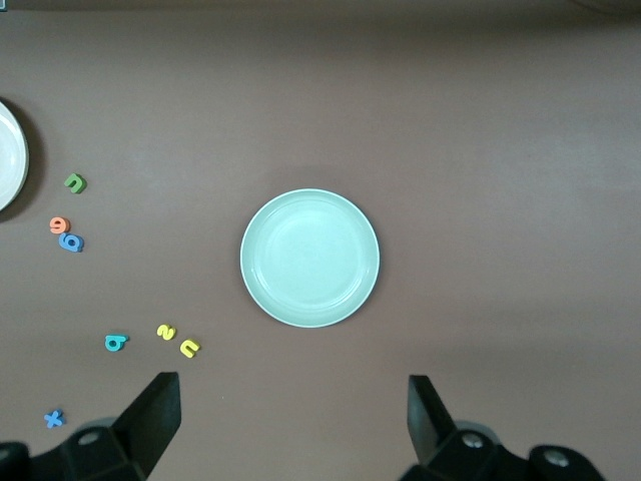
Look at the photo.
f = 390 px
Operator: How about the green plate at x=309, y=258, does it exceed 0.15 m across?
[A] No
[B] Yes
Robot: [B] Yes
